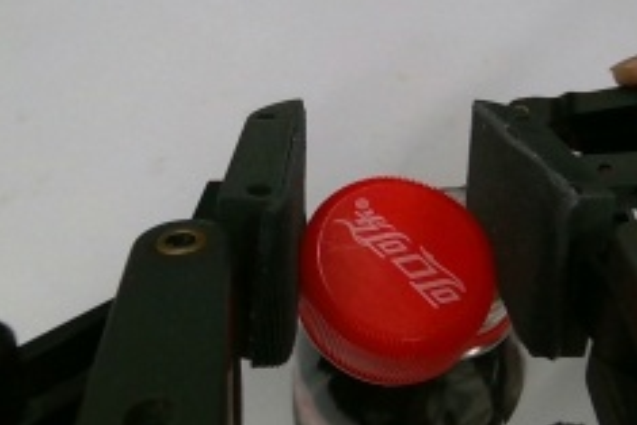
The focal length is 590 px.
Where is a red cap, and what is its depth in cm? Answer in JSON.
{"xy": [397, 274], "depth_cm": 7.9}
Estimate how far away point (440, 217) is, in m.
0.09
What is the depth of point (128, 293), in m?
0.06
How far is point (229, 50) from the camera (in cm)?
35.8
